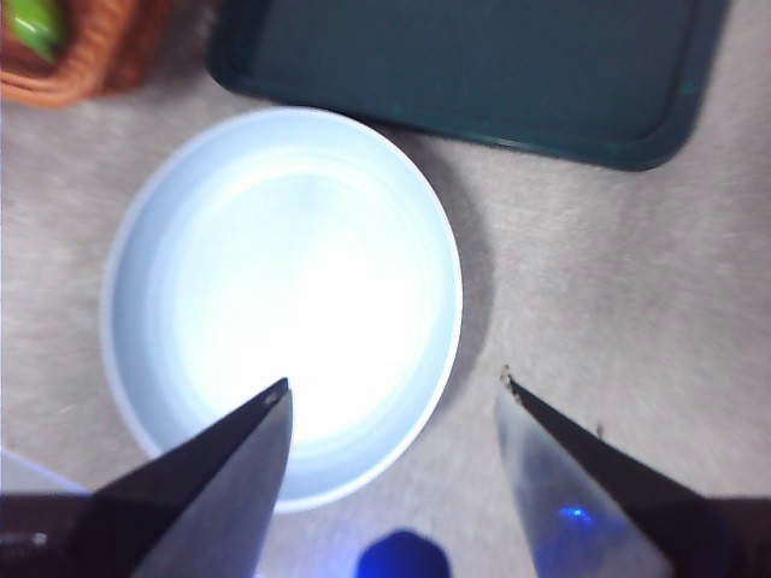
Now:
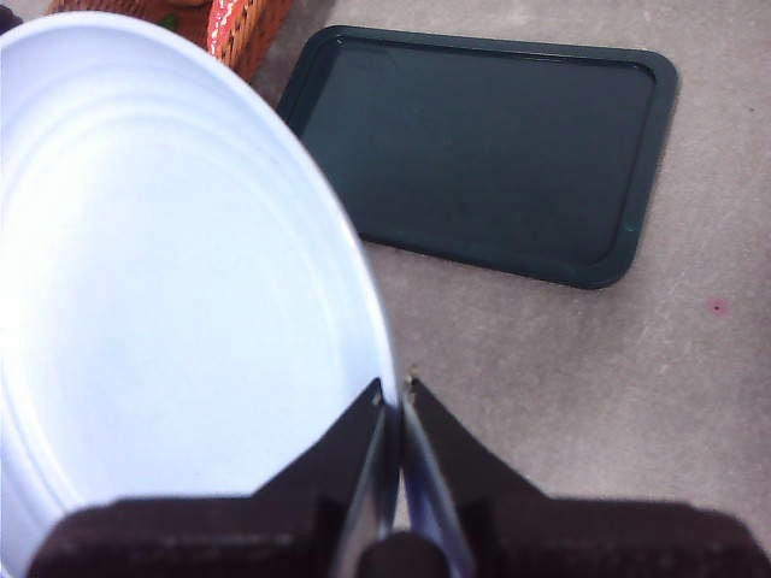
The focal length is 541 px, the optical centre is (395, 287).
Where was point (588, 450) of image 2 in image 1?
[626, 368]
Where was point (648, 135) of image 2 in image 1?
out of view
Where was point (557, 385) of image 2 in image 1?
[590, 293]
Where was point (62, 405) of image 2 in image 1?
out of view
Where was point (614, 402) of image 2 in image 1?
[660, 311]
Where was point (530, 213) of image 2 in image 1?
[561, 75]
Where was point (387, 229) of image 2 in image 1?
[379, 105]
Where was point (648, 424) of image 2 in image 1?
[701, 336]
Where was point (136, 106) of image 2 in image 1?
out of view
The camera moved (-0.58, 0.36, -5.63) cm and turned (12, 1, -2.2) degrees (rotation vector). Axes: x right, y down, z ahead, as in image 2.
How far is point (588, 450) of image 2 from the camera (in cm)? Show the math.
Match in image 1: (626, 368)
Lens distortion: small
Without the rotation = (626, 368) rotated by (-12, -1, 2.2) degrees = (622, 498)
Shift in y = 498 − 450 = 48 px
Pixels from centre = 498 − 287 = 211 px
Depth = (focal length × move down − pixels from centre × move ahead) ÷ shift = (541 × 0.36 − 211 × (-5.63)) ÷ 48 = (194.76 − (-1187.93)) ÷ 48 = 1382.69 ÷ 48 = 28.8 cm
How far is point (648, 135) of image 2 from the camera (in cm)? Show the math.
Match in image 1: out of view, so can't triangulate
Depth ≈ 32.8 cm
